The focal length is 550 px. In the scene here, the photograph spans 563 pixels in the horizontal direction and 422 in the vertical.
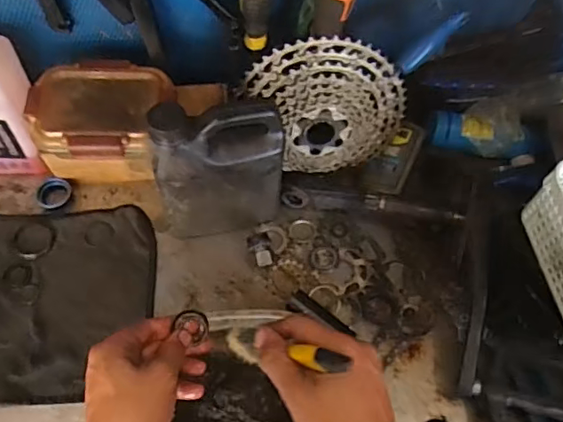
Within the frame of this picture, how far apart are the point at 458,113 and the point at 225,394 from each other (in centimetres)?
43.5

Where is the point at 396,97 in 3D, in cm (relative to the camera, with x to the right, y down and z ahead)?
(12.6, -12.4, 60.1)

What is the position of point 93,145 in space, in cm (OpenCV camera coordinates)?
(-18.8, -6.5, 54.8)

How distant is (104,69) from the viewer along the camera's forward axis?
57.7 centimetres

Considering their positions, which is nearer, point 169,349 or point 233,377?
point 169,349

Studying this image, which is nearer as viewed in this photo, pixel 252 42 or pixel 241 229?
pixel 252 42

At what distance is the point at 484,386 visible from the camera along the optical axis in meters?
0.552

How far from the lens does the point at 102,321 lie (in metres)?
0.582

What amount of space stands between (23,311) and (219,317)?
0.686 ft

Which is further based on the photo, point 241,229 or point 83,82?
point 241,229

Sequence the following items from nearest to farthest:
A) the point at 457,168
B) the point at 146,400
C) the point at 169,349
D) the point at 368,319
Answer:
the point at 146,400 → the point at 169,349 → the point at 368,319 → the point at 457,168

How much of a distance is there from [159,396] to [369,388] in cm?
16.1

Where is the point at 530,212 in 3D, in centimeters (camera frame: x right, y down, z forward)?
(24.4, 0.1, 53.6)

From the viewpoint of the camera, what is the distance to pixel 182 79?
2.000ft

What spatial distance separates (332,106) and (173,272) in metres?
0.254

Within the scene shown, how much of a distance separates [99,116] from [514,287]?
1.648ft

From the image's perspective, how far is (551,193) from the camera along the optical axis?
49.8cm

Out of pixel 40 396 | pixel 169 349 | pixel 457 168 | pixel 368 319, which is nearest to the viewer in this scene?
pixel 169 349

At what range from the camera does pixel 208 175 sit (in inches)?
20.83

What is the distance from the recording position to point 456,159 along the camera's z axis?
2.206 ft

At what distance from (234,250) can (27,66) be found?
0.309 meters

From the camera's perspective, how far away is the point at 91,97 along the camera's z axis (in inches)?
23.11

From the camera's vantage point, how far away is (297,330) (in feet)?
1.464
